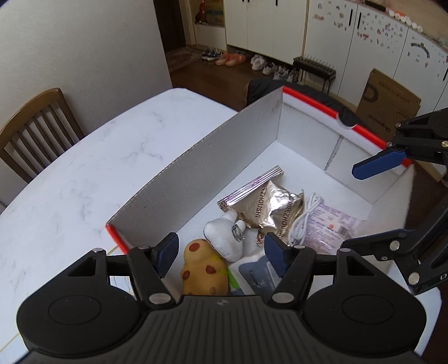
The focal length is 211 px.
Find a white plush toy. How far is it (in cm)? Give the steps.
Pixel: (224, 238)
Opposite edges: (215, 219), (242, 251)
Span in pixels = √((242 - 215)² + (251 - 219)²) = 42 px
Actual span ≈ 4.4 cm
Depth = focal length · actual span / span in pixels = 211 · 4.4 / 42 = 22.1 cm
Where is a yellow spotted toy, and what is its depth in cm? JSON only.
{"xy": [203, 270], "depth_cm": 18.9}
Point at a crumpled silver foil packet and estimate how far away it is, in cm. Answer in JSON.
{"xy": [263, 207], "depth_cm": 24.0}
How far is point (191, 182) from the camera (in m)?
0.23
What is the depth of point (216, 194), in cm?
29.2
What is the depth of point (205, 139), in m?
0.21
